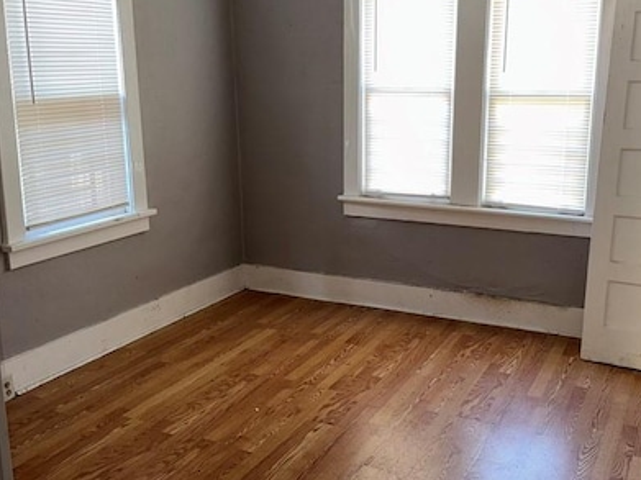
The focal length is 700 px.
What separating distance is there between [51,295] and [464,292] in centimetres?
224

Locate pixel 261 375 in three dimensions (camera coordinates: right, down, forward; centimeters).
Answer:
(-28, 66, 348)

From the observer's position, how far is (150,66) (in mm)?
3890

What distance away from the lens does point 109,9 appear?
11.8 ft

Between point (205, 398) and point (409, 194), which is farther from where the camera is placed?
point (409, 194)

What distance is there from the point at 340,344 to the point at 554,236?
1325mm

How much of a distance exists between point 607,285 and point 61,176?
9.02 feet

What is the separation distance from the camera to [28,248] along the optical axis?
3304 millimetres

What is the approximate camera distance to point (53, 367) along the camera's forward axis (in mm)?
3529

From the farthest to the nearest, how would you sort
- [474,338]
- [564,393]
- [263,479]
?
[474,338], [564,393], [263,479]

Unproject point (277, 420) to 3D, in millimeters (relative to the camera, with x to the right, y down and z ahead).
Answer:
(-178, 768, 3040)

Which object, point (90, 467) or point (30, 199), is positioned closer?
point (90, 467)

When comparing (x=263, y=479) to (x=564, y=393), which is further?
(x=564, y=393)

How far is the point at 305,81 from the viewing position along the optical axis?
431 centimetres

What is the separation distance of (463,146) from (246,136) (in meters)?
1.47

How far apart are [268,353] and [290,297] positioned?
0.93 m

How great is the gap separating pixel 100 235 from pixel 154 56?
1.03 m

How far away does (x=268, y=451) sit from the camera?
2.80 meters

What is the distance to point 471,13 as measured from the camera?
12.2 ft

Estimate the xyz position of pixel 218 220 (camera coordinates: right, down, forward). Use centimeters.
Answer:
(-65, -13, 457)

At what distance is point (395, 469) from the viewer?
2647 millimetres

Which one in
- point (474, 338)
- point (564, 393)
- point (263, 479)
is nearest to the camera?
point (263, 479)

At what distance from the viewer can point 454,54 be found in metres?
3.81
